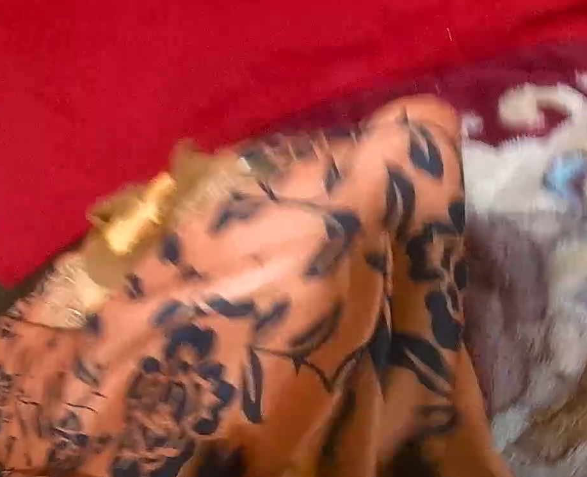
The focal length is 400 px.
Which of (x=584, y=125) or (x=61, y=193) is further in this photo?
(x=61, y=193)

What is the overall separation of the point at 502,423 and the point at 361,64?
9.04 inches

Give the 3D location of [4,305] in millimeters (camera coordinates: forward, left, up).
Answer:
(414, 382, -60)

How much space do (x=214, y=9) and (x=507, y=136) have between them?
0.213 metres

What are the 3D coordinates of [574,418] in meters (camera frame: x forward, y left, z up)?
(0.090, -0.089, -0.050)

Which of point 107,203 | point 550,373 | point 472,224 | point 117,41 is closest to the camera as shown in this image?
point 550,373

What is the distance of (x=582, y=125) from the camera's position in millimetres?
150

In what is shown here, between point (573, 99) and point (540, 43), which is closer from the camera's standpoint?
point (573, 99)

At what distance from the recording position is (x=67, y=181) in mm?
325

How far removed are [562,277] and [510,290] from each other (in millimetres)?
21

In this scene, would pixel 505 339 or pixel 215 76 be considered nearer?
pixel 505 339

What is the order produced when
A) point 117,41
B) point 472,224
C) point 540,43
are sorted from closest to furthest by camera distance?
point 472,224, point 540,43, point 117,41

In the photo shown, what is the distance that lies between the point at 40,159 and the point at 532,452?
1.372ft

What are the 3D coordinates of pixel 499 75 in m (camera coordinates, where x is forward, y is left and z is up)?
(0.193, -0.115, 0.102)

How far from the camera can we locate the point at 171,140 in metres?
0.295

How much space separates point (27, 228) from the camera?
0.354m

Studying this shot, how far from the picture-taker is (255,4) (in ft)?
0.800

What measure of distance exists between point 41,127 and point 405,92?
0.311 metres

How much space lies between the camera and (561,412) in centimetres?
9.4

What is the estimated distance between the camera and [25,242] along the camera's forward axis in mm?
361

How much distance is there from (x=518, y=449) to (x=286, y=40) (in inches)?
10.50

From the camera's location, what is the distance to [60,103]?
0.296 m

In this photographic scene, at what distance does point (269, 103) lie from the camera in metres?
0.270
